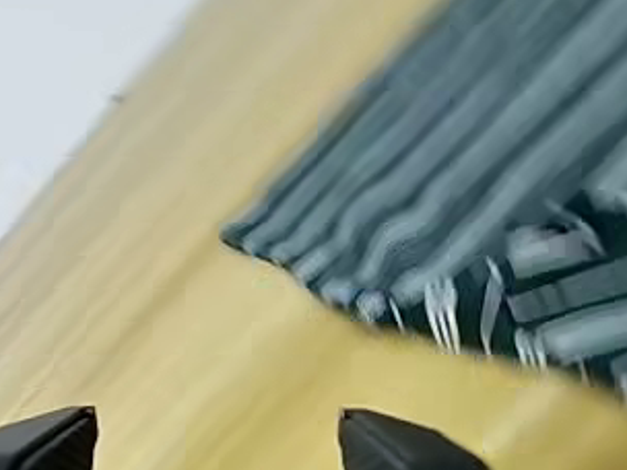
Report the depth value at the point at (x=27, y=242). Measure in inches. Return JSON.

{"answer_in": 28.8}

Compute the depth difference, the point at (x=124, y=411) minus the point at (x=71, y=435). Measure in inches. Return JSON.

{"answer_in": 11.1}

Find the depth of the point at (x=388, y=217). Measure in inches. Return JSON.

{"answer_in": 13.2}

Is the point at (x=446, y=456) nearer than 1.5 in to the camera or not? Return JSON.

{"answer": false}

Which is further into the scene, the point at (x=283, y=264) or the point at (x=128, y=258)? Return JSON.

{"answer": "point at (x=128, y=258)"}

